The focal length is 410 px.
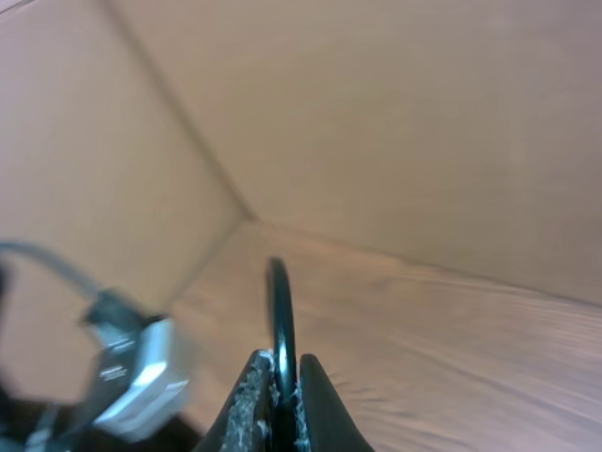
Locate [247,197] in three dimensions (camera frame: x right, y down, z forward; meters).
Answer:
(-0.135, -0.072, 1.032)

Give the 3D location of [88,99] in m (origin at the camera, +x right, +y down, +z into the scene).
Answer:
(-0.445, -0.264, 0.839)

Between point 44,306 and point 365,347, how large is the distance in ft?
2.139

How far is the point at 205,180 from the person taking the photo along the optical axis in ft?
3.454

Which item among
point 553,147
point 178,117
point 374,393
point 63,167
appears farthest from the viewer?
point 178,117

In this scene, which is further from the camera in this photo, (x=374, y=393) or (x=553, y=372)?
(x=374, y=393)

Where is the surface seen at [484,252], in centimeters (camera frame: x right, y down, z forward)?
(29.0, 4.2, 64.4)

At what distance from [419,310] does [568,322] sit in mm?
215

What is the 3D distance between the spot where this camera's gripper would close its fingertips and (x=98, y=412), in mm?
141

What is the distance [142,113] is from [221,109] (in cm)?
22.4

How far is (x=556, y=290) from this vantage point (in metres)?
0.610

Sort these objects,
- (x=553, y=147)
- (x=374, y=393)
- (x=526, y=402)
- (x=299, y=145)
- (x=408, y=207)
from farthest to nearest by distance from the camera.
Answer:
(x=299, y=145), (x=408, y=207), (x=374, y=393), (x=526, y=402), (x=553, y=147)

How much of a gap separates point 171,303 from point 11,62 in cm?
61.2

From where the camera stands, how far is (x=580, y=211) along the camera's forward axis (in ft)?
1.602

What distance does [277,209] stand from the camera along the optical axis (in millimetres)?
971

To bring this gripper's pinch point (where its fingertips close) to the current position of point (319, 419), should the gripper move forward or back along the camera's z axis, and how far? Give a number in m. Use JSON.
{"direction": "back", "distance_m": 0.032}

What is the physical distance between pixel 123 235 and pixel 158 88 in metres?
0.349

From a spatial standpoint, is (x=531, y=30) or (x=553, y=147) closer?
(x=531, y=30)

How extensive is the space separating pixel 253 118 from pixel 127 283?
1.625 feet

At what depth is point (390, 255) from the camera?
0.815 meters

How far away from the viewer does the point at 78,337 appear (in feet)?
2.896

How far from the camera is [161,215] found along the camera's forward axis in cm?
98.1

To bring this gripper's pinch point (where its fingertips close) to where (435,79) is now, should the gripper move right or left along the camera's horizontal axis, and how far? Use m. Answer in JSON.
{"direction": "right", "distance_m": 0.159}

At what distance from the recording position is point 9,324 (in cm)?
78.5

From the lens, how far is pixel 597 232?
495 millimetres

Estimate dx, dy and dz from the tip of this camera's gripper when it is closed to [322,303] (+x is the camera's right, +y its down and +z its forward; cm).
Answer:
(4.5, 11.7, 70.9)

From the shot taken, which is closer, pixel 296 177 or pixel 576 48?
pixel 576 48
